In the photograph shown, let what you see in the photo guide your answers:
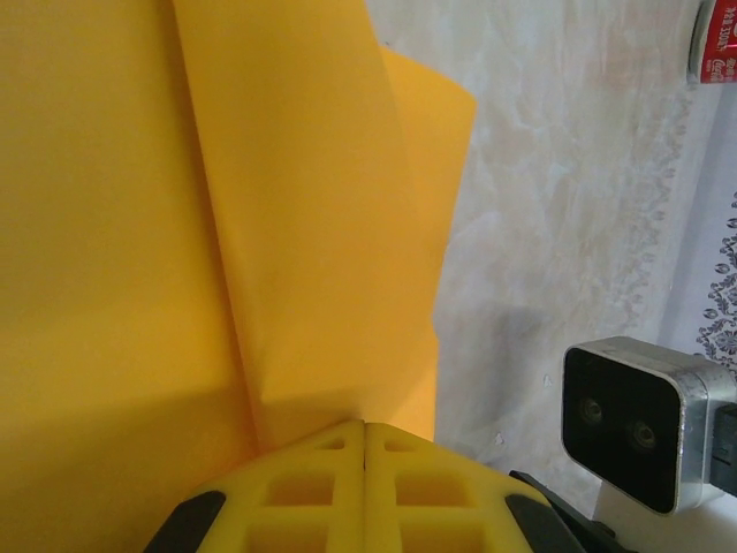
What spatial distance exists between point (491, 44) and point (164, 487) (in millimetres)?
124

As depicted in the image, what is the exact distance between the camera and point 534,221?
16.6cm

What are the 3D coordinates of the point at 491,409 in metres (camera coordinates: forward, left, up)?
(0.172, -0.050, -0.049)

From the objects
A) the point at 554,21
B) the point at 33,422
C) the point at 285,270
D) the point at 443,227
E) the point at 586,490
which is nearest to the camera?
the point at 33,422

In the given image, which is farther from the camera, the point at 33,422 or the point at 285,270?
the point at 285,270

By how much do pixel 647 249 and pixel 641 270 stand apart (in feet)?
0.062

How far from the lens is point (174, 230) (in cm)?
6.4

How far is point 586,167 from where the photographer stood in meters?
0.200

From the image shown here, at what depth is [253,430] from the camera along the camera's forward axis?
0.272 feet

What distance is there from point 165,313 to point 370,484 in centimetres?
3.9

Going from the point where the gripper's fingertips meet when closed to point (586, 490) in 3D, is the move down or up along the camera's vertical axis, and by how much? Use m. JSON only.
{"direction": "down", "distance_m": 0.142}

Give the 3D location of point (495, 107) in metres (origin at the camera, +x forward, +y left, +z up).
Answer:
(0.127, -0.038, 0.048)

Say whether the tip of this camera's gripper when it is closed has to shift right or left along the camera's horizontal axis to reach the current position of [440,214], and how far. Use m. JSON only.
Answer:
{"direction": "right", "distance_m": 0.019}

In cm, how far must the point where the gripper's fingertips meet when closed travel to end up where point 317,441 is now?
1.7

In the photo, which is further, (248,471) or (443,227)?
(443,227)

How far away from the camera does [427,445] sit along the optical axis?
0.264 ft

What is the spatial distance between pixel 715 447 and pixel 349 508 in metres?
0.116

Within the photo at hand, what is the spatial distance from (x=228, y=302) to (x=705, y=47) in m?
0.405

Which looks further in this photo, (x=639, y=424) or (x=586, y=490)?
(x=586, y=490)

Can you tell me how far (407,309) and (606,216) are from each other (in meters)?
0.194

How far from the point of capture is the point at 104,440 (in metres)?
0.062

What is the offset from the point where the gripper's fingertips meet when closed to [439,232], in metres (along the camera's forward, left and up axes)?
(0.021, -0.019, 0.046)

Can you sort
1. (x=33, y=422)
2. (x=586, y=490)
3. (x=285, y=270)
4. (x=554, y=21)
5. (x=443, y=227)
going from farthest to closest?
1. (x=586, y=490)
2. (x=554, y=21)
3. (x=443, y=227)
4. (x=285, y=270)
5. (x=33, y=422)

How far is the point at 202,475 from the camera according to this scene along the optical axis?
0.250ft

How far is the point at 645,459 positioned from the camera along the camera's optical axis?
0.131m

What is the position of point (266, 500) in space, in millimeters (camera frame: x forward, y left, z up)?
(67, 14, -33)

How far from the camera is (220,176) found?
65 mm
